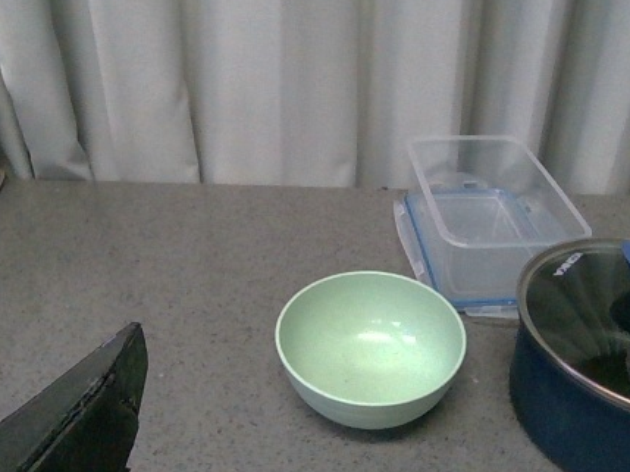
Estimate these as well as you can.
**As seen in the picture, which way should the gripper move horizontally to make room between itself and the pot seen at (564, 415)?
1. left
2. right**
1

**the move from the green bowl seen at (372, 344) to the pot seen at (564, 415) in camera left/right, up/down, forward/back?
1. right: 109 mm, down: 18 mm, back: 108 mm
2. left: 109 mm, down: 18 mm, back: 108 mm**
1

